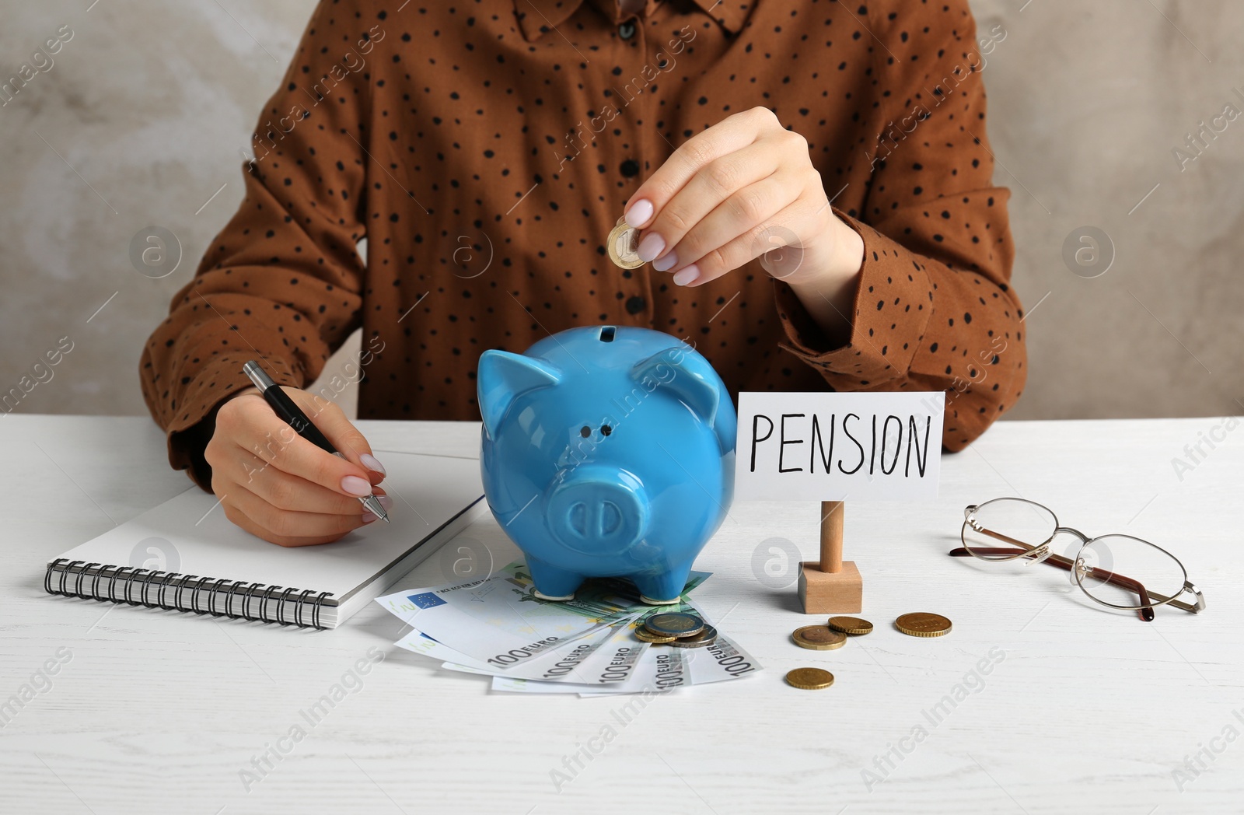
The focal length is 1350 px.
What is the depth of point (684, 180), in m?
0.632
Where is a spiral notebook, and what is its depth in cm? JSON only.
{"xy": [260, 568], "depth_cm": 69.1}
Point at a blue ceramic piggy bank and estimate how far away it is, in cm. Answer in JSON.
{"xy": [606, 456], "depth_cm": 60.5}
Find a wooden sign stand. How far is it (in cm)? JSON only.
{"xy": [830, 571], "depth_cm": 66.1}
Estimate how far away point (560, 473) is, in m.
0.608
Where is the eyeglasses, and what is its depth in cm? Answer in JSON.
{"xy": [1086, 565], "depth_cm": 69.5}
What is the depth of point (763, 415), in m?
0.635
